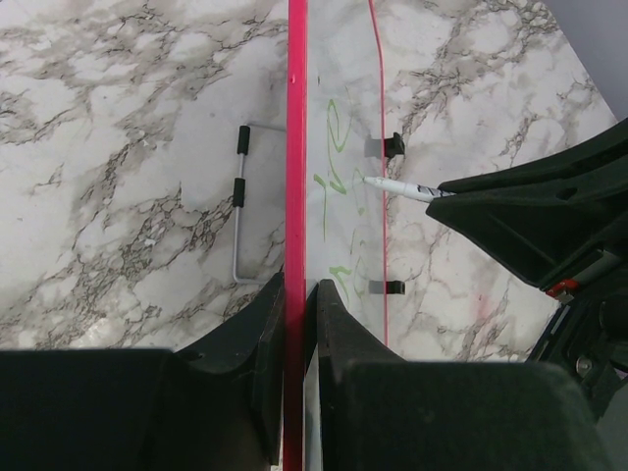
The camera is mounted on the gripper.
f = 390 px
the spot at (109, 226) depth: 31 centimetres.
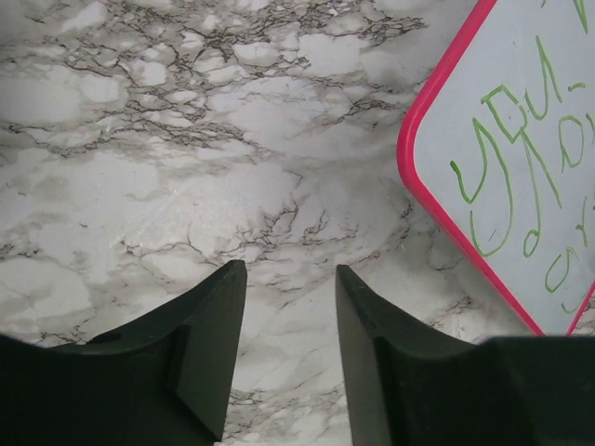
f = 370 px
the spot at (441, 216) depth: 18 centimetres.
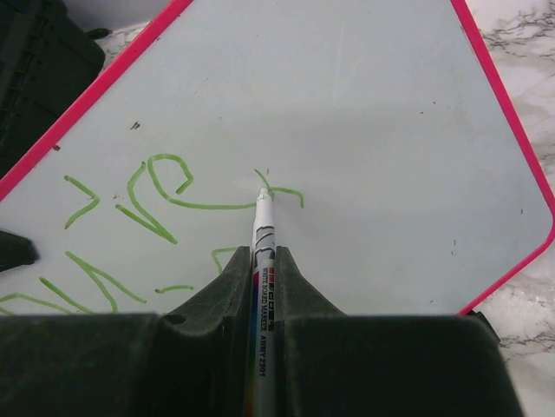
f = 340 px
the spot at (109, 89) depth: 15 centimetres.
